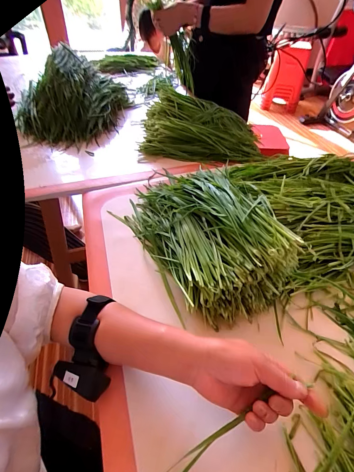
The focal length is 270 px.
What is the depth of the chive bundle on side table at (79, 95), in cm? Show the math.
Opposite edges: (85, 57), (28, 140)
Real size ≈ 29.4 cm
Size in the image = sqrt((85 - 28)^2 + (140 - 57)^2) = 101 px
Depth = focal length * real size / size in the image = 270 * 29.4 / 101 = 78.6 cm
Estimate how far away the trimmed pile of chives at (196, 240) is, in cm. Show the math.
Opposite edges: (167, 175), (258, 314)
Real size ≈ 28.3 cm
Size in the image = sqrt((258 - 167)^2 + (314 - 175)^2) = 166 px
Depth = focal length * real size / size in the image = 270 * 28.3 / 166 = 46.0 cm
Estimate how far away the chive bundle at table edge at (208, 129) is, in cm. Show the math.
Opposite edges: (141, 142), (263, 157)
Real size ≈ 33.4 cm
Size in the image = sqrt((263 - 141)^2 + (157 - 142)^2) = 123 px
Depth = focal length * real size / size in the image = 270 * 33.4 / 123 = 73.3 cm
